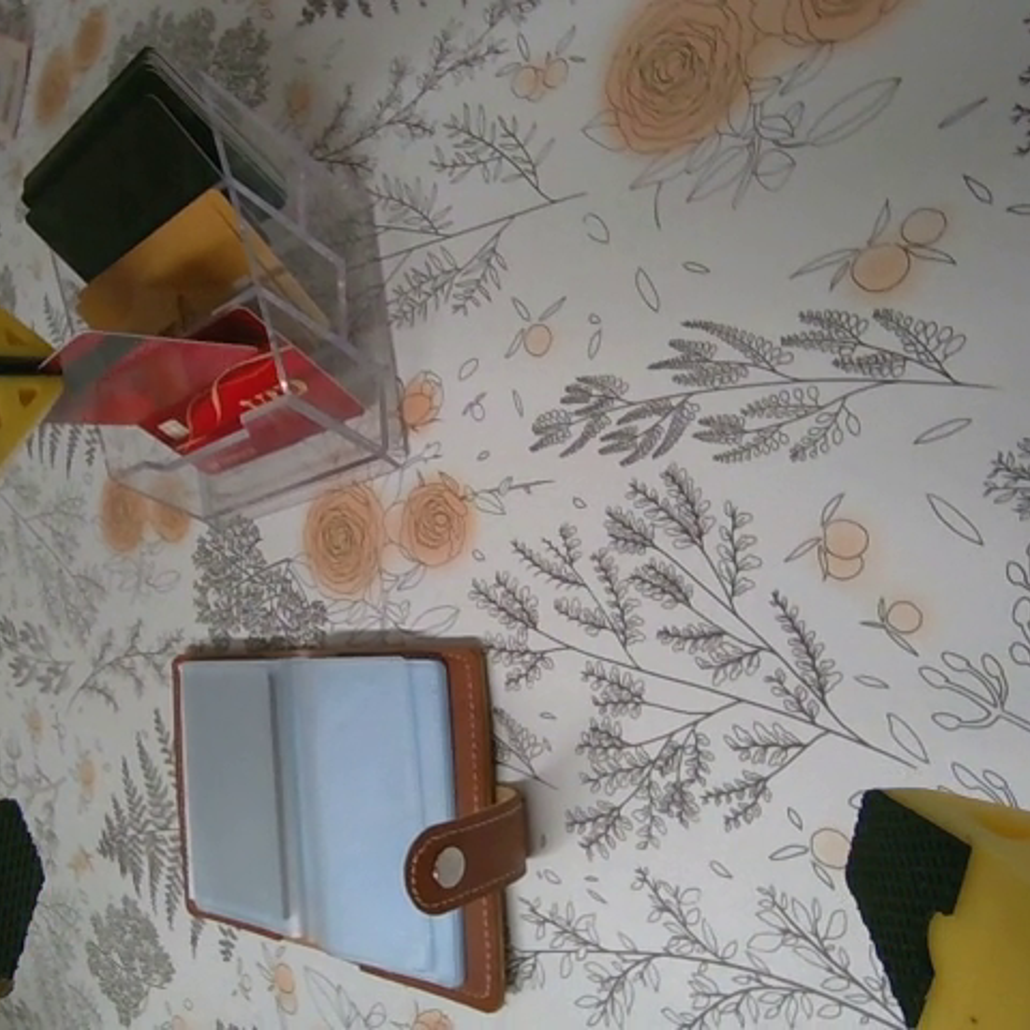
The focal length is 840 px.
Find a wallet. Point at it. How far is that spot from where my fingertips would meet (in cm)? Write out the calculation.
Where the fingertips would meet: pixel (446, 833), depth ≈ 9.3 cm
Wallet: pixel (350, 827), depth ≈ 27.0 cm
Ahead = object depth - fingertip depth = 27.0 - 9.3 = 17.7 cm
Right of the fingertips ≈ -2.9 cm
Down from the fingertips ≈ 6.5 cm
Distance = √(ahead² + right² + down²) = √(17.7² + (-2.9)² + 6.5²) = 19.1 cm
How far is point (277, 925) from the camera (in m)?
0.296
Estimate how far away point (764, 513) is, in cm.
19.8
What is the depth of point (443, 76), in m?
0.265
